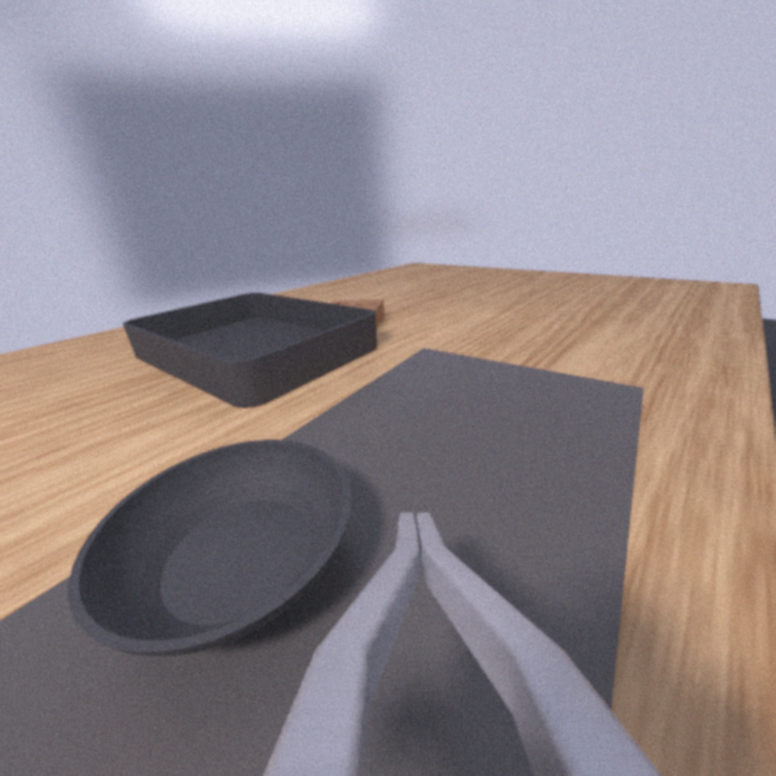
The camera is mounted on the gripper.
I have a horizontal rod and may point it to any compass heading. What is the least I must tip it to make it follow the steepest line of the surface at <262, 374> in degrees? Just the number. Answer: 90
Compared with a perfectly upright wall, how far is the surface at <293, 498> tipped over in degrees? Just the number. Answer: 50
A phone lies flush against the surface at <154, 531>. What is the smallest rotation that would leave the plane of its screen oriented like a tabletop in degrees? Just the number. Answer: 47
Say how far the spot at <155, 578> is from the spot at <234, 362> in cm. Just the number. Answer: 20.6
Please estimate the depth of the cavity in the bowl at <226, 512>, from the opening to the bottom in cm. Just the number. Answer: 3.1
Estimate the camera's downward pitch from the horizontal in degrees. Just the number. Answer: 27
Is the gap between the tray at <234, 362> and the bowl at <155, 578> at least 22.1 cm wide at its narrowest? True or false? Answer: False
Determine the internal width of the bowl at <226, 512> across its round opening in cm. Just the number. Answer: 12.6
